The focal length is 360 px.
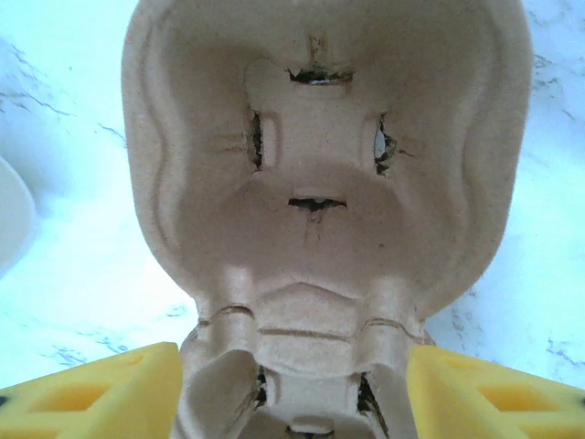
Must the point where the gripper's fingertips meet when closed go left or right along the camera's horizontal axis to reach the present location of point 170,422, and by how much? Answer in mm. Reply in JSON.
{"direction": "left", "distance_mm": 30}

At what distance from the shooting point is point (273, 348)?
0.113 metres

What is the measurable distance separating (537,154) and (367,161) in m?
0.080

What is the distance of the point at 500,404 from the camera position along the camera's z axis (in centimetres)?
7.1

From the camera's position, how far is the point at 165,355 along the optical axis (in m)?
0.084

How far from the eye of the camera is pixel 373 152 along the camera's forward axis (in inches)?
5.17

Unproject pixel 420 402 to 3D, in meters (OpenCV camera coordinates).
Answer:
(0.030, 0.043, 0.085)

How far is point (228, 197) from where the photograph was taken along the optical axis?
13.0 cm

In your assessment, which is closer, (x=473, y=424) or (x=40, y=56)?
(x=473, y=424)

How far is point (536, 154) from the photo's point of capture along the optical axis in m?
0.153

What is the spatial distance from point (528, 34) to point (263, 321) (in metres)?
0.101

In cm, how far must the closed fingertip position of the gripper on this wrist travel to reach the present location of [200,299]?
3.8

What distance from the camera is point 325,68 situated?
12.2cm

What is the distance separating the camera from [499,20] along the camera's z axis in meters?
0.081

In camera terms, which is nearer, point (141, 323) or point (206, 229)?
point (206, 229)

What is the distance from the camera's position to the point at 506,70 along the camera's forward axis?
0.276 ft

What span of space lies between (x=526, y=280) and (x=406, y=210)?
0.090 m

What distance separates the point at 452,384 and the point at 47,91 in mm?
208

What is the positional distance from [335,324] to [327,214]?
0.142ft

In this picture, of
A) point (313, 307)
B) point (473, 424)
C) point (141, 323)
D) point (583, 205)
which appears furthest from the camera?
point (141, 323)

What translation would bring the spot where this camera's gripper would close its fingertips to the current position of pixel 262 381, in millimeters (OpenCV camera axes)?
(-14, 36, 69)

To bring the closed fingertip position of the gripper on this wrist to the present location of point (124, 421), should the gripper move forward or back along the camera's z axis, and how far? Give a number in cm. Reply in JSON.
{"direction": "back", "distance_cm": 2.8}

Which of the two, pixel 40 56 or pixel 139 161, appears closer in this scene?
pixel 139 161

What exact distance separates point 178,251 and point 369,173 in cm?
7.3

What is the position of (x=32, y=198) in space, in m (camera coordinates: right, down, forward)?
(-0.140, -0.013, 0.192)

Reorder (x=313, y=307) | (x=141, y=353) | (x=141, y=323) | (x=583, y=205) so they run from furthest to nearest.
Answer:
(x=141, y=323) > (x=583, y=205) > (x=313, y=307) > (x=141, y=353)

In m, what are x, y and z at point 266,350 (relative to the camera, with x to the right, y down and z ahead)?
(-0.008, 0.041, 0.114)
